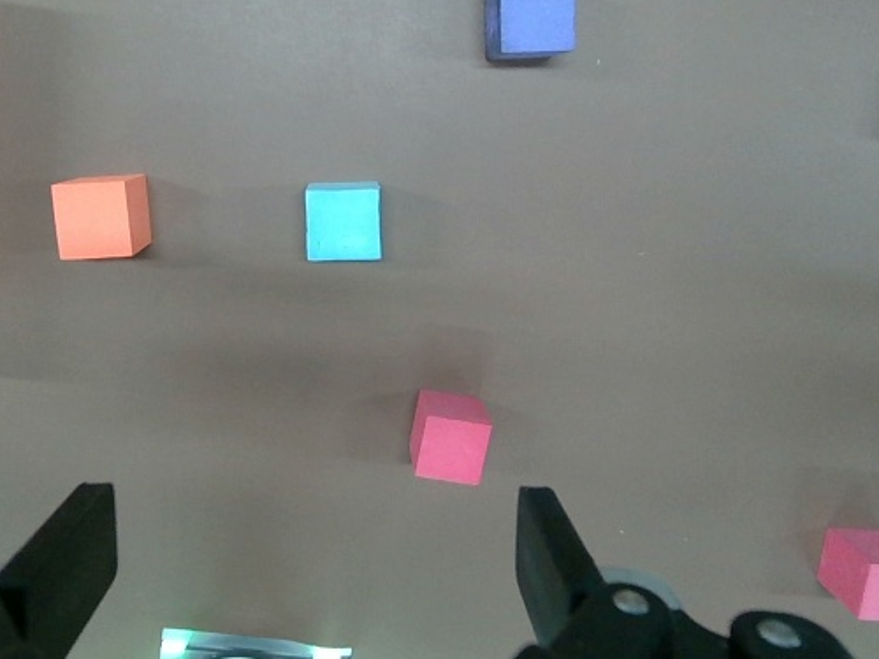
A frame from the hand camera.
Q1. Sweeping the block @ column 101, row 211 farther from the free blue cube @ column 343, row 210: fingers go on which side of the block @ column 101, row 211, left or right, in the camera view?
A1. Right

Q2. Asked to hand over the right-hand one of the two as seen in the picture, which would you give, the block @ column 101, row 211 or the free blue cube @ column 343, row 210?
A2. The free blue cube

